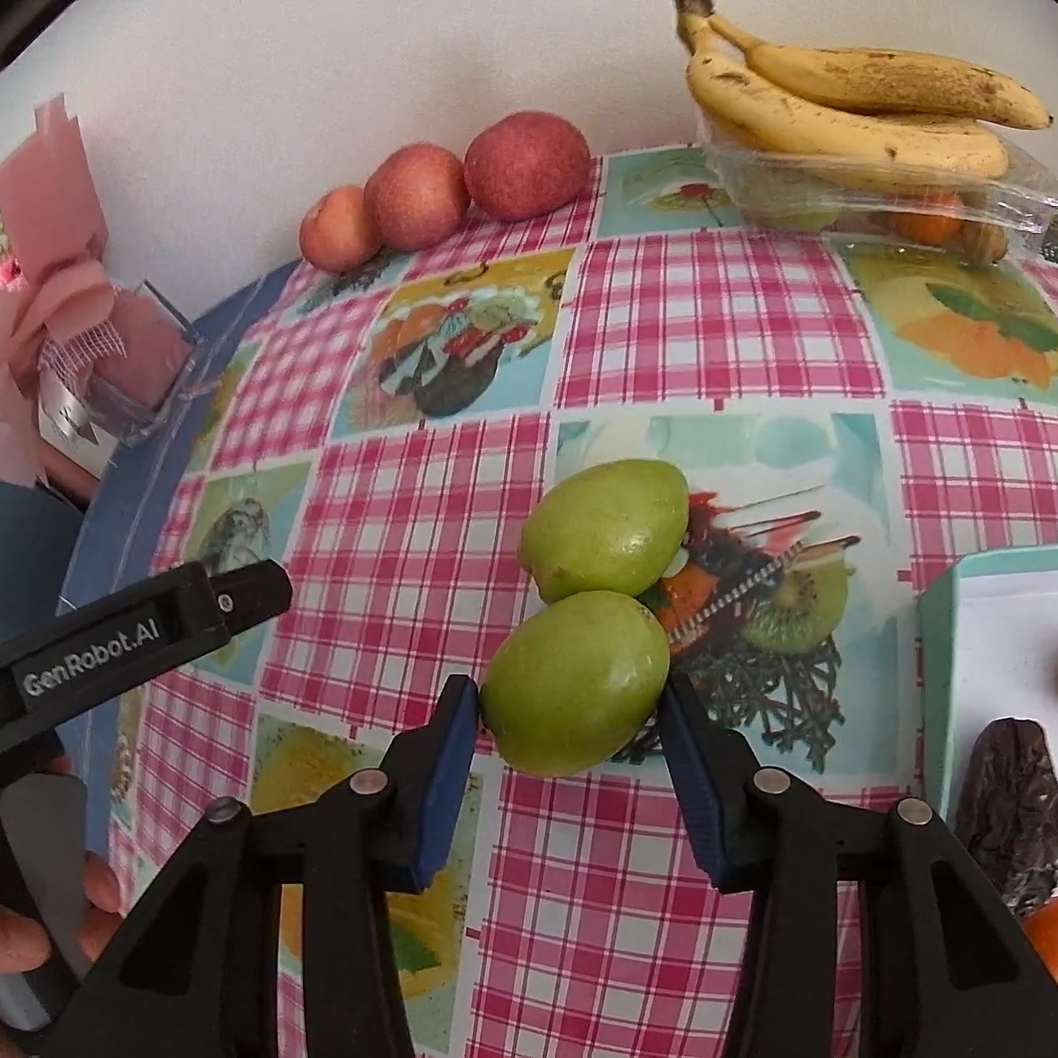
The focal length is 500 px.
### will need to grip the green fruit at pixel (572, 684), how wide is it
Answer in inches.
1.8 inches.

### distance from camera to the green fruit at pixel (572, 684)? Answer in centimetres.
10.2 centimetres.

